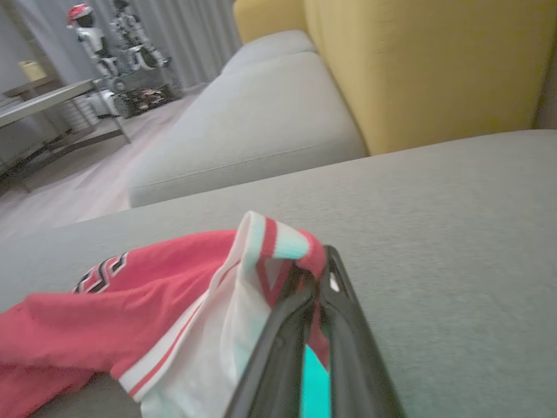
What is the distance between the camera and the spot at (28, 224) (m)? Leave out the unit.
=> 1.601
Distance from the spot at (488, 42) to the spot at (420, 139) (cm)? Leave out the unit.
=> 17.4
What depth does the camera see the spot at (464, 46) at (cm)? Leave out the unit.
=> 42.6
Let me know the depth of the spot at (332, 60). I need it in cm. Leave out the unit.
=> 106.1
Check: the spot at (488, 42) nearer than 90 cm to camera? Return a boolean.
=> True
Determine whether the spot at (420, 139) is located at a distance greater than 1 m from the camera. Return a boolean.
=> False
